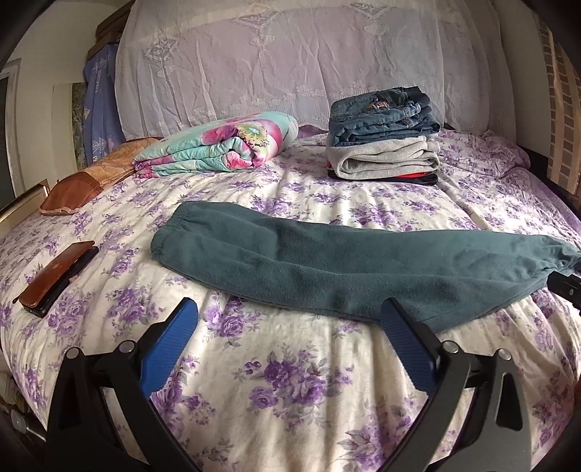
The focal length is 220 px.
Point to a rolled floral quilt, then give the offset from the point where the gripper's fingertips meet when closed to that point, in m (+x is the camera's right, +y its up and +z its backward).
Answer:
(218, 145), offset (-0.170, 0.259, -0.358)

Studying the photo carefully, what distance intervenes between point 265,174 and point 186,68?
737 millimetres

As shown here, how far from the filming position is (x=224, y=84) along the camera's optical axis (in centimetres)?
72.5

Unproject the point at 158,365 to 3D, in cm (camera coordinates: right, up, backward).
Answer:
(-5.0, -4.9, -6.5)

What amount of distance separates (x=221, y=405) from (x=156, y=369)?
0.066m

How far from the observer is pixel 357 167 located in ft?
1.356

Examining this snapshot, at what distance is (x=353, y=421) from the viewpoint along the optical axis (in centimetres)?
8.8

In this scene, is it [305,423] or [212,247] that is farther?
[212,247]

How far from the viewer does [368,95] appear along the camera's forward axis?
43.5cm

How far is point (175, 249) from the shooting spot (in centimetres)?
18.9

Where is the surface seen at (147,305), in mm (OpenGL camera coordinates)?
(-116, -55, -152)

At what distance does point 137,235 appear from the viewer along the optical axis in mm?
271

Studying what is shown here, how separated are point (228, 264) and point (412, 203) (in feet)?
0.980

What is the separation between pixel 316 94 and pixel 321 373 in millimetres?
876

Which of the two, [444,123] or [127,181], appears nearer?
[127,181]

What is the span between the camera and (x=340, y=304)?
157 mm

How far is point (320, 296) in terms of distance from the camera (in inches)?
6.29

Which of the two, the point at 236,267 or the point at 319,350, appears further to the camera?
the point at 236,267

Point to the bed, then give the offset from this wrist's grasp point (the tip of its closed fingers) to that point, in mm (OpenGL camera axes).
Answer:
(290, 392), offset (2, -57, 20)

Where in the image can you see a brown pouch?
[57, 272]
